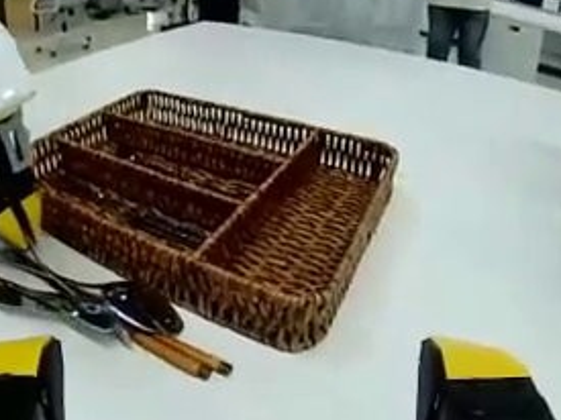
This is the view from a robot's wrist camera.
Question: How far from the camera would you say the tray at (233,211) is, in millimetres?
Answer: 368 millimeters

Question: What's the depth of pixel (282,418) in this frame, in millimetres?
Answer: 255 millimeters

Question: How far from the camera would you say pixel (409,166) is, in millimetres?
Answer: 540 millimeters

Question: What depth would a depth sensor at the camera report for pixel (58,11), in millimetres?
Answer: 3794 millimeters

Question: Find the depth of pixel (205,410). (Unit: millimetres)
Answer: 255 millimeters

Question: For this image, determine the depth of pixel (466,43). (Unit: millimetres)
Answer: 2091 millimeters

Question: What is the distance between the tray at (233,211) and pixel (466,43), measured point to point, in millimetres?
Answer: 2217 millimeters

